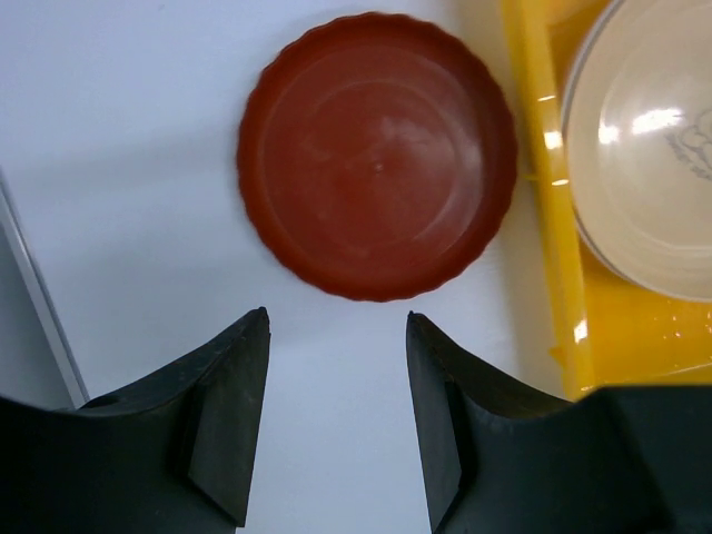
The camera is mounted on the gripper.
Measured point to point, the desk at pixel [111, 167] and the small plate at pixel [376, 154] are seventeen centimetres apart.
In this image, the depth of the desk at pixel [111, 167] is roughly twenty-eight centimetres.
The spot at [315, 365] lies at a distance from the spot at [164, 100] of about twenty centimetres.
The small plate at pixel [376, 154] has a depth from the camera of twenty-eight centimetres.
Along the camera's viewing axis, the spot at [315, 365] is thirty-two centimetres out.
